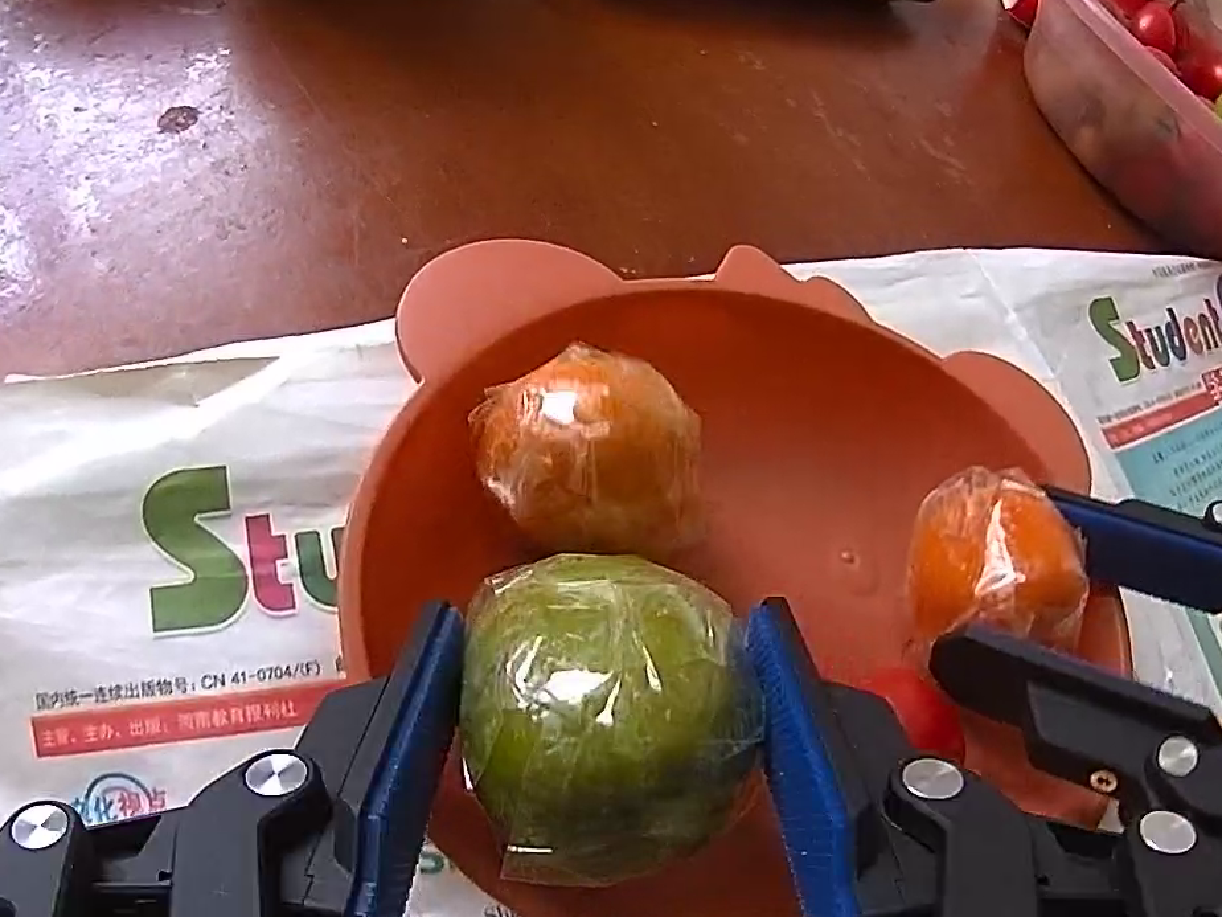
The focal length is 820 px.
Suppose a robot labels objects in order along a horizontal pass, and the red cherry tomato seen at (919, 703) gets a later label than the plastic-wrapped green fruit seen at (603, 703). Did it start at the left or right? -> Left.
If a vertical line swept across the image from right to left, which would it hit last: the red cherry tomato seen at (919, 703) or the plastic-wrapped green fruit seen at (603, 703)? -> The plastic-wrapped green fruit.
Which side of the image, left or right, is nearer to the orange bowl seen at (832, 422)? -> Right.
